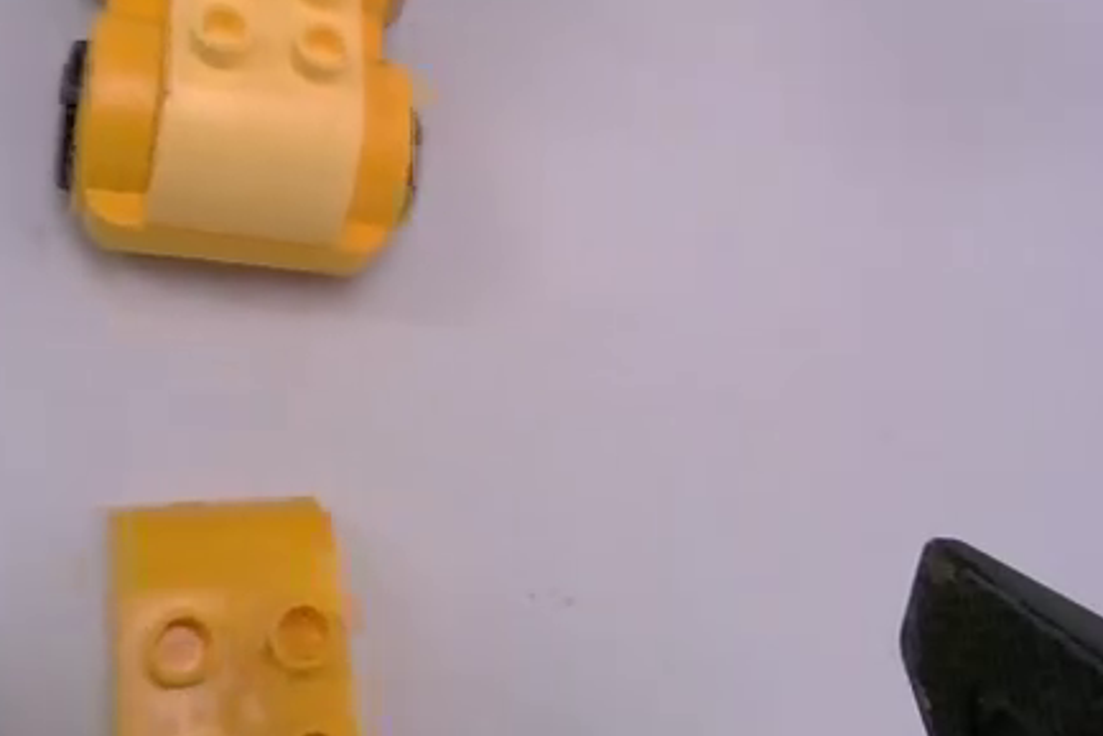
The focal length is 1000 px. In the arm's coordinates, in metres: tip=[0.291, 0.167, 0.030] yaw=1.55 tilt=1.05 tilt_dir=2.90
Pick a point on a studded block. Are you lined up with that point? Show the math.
Studded block: at (238, 671)
Going straight down, the gripper lands at: (298, 677)
Offset right in the image: about -0.008 m
Offset up in the image: about 0.000 m
Image right, in the arm's axes = (cos(yaw), sin(yaw)) = (cos(1.55), sin(1.55)) = (0.021, 1.000)
Image up, in the arm's axes = (-sin(yaw), cos(yaw)) = (-1.000, 0.021)
Move = offset right * image right + offset up * image up = -0.008 * (0.021, 1.000) + 0.000 * (-1.000, 0.021) = (0.000, -0.008) m
Goal = tip + move = (0.291, 0.167) + (0.000, -0.008) = (0.291, 0.159) m
Distance to move = sqrt(0.000^2 + (-0.008)^2) = 0.008 m
Lined up (within 0.02 m)? 0.008 < 0.02, so yes
